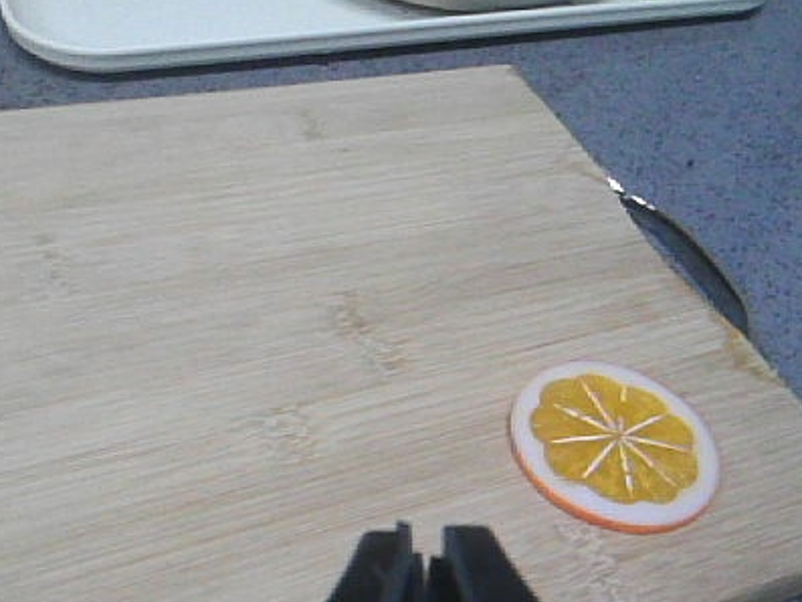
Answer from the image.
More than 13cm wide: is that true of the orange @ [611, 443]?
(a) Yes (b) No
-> b
